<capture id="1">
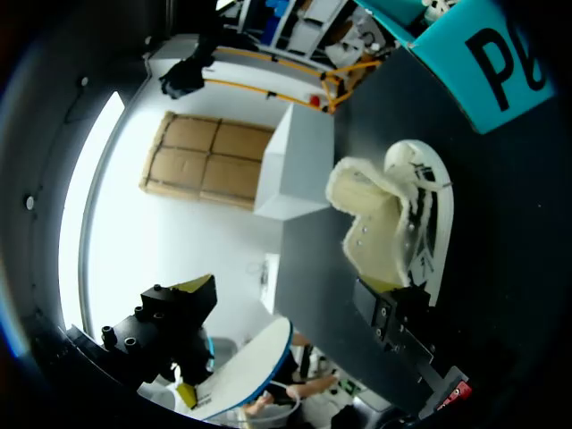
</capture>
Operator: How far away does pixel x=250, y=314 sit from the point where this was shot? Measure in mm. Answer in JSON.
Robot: {"result_mm": 1475}
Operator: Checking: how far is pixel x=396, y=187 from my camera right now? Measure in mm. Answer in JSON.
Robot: {"result_mm": 149}
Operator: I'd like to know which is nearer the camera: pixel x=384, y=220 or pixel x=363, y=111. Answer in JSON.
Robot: {"result": "pixel x=384, y=220"}
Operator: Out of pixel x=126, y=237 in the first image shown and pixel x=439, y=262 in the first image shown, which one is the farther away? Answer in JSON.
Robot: {"result": "pixel x=126, y=237 in the first image shown"}
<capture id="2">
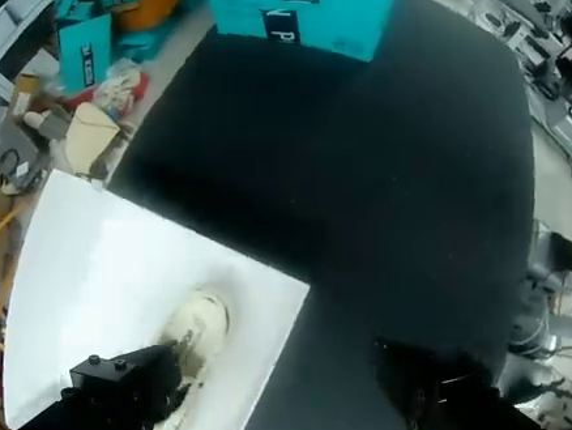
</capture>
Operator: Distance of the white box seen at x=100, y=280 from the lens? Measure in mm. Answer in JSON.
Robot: {"result_mm": 325}
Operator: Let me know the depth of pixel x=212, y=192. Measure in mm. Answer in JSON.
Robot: {"result_mm": 357}
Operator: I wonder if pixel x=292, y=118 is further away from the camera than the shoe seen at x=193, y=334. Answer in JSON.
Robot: {"result": true}
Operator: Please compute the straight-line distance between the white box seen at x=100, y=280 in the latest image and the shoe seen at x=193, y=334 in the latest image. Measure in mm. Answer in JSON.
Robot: {"result_mm": 173}
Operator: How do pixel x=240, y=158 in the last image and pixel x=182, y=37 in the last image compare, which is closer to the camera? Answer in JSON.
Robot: {"result": "pixel x=240, y=158 in the last image"}
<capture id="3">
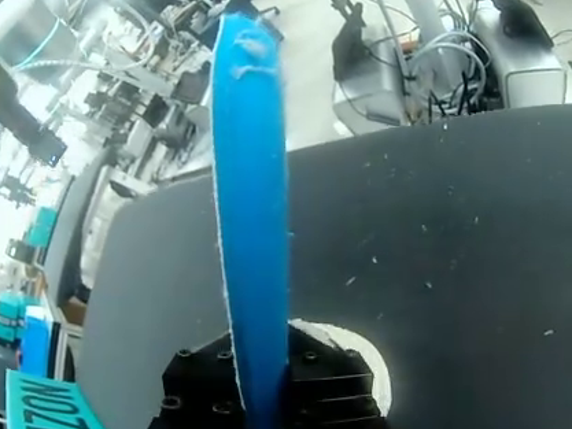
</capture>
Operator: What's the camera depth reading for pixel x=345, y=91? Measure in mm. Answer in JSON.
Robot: {"result_mm": 870}
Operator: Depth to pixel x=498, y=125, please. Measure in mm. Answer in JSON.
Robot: {"result_mm": 143}
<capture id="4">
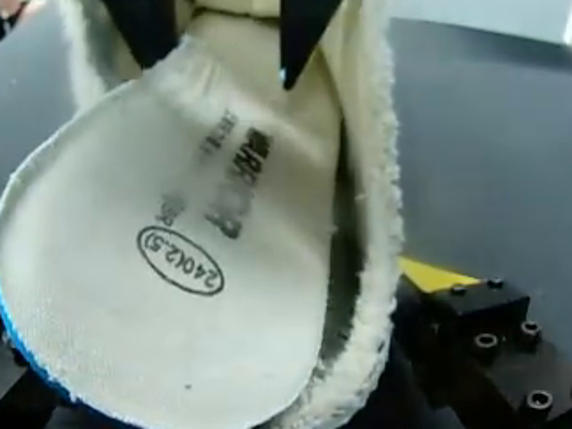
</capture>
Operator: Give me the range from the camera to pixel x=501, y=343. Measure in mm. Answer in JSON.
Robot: {"result_mm": 70}
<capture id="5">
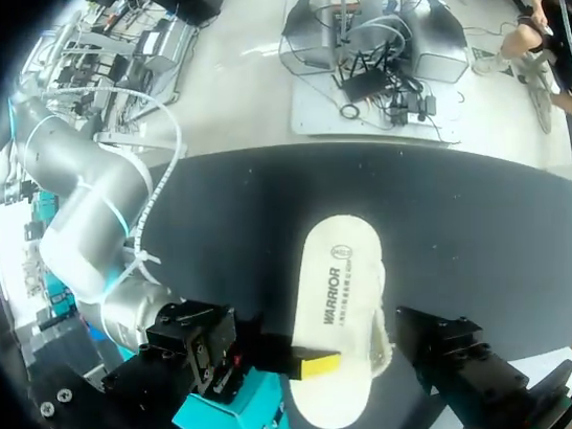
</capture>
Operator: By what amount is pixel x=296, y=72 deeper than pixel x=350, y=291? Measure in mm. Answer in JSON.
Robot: {"result_mm": 726}
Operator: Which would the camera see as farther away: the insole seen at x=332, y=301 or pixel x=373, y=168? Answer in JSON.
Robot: {"result": "pixel x=373, y=168"}
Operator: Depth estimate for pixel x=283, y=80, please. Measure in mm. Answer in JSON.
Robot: {"result_mm": 1055}
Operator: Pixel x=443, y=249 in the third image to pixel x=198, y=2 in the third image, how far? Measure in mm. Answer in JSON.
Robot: {"result_mm": 2313}
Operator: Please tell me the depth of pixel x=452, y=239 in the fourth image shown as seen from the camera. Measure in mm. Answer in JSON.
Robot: {"result_mm": 146}
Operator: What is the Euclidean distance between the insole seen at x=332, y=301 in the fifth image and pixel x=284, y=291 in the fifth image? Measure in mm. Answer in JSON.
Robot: {"result_mm": 183}
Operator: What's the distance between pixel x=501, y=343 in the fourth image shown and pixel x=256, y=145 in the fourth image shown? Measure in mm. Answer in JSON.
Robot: {"result_mm": 88}
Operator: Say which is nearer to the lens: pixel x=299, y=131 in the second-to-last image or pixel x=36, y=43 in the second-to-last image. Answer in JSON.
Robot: {"result": "pixel x=299, y=131 in the second-to-last image"}
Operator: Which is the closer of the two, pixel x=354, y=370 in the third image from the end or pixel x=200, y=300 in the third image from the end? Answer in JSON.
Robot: {"result": "pixel x=354, y=370 in the third image from the end"}
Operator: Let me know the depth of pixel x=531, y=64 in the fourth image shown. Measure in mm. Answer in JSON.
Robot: {"result_mm": 292}
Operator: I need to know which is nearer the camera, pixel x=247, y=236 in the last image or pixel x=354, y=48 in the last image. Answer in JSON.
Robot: {"result": "pixel x=247, y=236 in the last image"}
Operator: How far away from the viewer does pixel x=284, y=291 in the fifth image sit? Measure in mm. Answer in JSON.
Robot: {"result_mm": 342}
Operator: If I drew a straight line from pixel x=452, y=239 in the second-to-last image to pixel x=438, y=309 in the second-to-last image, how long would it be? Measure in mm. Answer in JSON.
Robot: {"result_mm": 77}
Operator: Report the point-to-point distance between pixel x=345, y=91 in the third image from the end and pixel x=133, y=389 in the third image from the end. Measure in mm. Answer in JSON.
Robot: {"result_mm": 936}
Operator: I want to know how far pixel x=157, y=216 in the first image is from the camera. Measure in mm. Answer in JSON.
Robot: {"result_mm": 1366}
